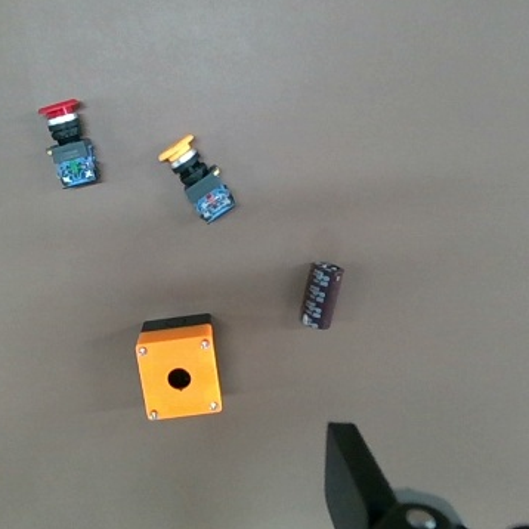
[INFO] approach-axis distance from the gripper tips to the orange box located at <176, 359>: 14.0 inches.
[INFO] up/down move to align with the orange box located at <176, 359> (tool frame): 4.1 inches down.
